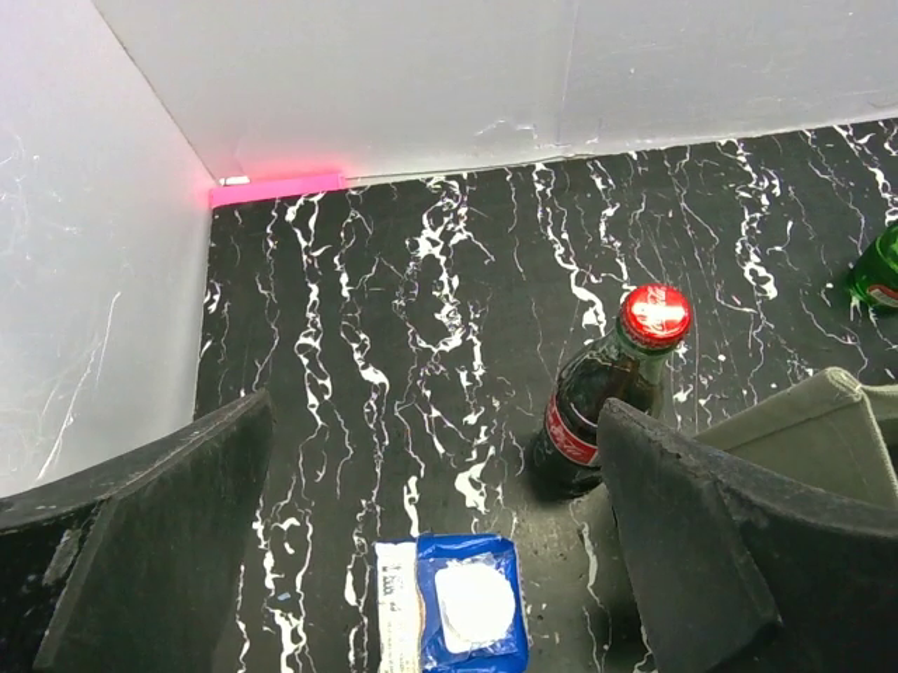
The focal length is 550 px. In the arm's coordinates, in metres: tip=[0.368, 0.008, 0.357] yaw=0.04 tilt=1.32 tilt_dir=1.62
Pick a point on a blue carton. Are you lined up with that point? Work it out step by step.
Blue carton: pixel (456, 603)
Spot straight below the gripper: (462, 542)
Error right in the image ≈ 0.002 m
Error up in the image ≈ -0.047 m
Image right, in the arm's axes = (cos(yaw), sin(yaw)) = (cos(0.04), sin(0.04)) = (0.999, 0.040)
Image up, in the arm's axes = (-sin(yaw), cos(yaw)) = (-0.040, 0.999)
Move = error right × image right + error up × image up = 0.002 × (0.999, 0.040) + (-0.047) × (-0.040, 0.999) = (0.004, -0.047) m
Goal = tip + move = (0.368, 0.008) + (0.004, -0.047) = (0.372, -0.039) m
Distance to move = √(0.004² + (-0.047)²) = 0.047 m
Lined up (within 0.02 m)? 0.047 ≥ 0.02, so no
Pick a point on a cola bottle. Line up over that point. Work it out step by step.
Cola bottle: pixel (618, 379)
Spot straight below the gripper: (462, 542)
Error right in the image ≈ 0.081 m
Error up in the image ≈ 0.052 m
Image right, in the arm's axes = (cos(yaw), sin(yaw)) = (cos(0.04), sin(0.04)) = (0.999, 0.040)
Image up, in the arm's axes = (-sin(yaw), cos(yaw)) = (-0.040, 0.999)
Move = error right × image right + error up × image up = 0.081 × (0.999, 0.040) + 0.052 × (-0.040, 0.999) = (0.079, 0.055) m
Goal = tip + move = (0.368, 0.008) + (0.079, 0.055) = (0.447, 0.063) m
Distance to move = √(0.079² + 0.055²) = 0.096 m
Already lined up (within 0.02 m)? 0.096 ≥ 0.02, so no
